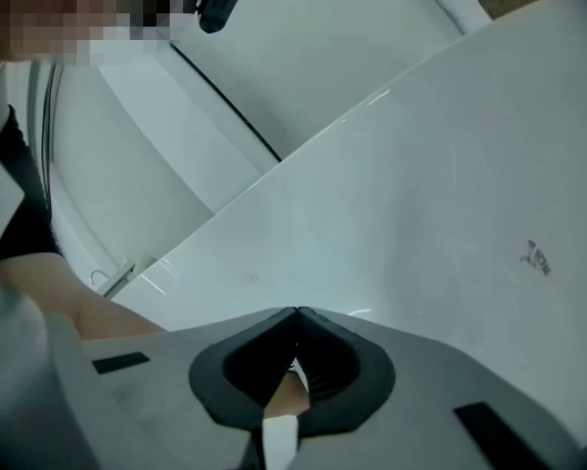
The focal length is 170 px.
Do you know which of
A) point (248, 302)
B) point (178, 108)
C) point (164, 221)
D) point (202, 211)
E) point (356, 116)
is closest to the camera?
point (356, 116)

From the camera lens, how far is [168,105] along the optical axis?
32.6 cm

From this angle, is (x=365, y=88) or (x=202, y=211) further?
(x=202, y=211)

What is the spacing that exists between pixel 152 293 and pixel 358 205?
1.01 metres

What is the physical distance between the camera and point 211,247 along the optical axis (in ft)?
1.66

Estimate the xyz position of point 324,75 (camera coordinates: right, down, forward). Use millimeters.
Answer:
(89, -466, 367)

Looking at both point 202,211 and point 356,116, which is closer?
point 356,116

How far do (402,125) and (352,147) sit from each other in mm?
93

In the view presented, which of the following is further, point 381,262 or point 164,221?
point 164,221

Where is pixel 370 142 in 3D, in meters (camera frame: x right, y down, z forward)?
(0.129, -0.156, 0.245)

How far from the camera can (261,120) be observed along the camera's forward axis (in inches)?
18.80

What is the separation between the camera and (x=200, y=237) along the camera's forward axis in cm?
50.7

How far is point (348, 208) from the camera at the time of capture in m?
0.33

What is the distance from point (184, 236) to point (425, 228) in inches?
39.10

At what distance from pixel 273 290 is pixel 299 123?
0.52 meters

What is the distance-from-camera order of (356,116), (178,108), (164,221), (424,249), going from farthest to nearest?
(164,221), (178,108), (424,249), (356,116)

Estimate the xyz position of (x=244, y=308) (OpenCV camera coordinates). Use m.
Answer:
(-0.171, 0.257, 0.551)

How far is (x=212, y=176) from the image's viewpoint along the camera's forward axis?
0.43 m

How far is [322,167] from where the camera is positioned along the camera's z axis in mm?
310

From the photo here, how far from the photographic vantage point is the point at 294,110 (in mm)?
444

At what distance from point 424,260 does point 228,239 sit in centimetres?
49.8

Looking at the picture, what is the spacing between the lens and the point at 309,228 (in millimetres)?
383

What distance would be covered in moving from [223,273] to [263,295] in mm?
153
